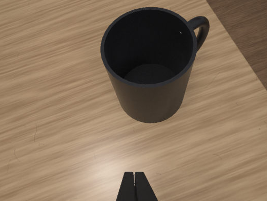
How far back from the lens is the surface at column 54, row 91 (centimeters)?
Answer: about 28.1 centimeters
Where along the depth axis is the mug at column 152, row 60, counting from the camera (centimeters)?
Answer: about 27.2 centimeters
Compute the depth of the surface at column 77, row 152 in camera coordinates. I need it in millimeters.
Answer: about 250 millimeters
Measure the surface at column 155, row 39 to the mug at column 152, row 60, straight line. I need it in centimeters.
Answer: about 4.2 centimeters
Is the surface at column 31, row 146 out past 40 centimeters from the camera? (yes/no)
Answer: no
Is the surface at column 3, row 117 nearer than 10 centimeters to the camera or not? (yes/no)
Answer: no
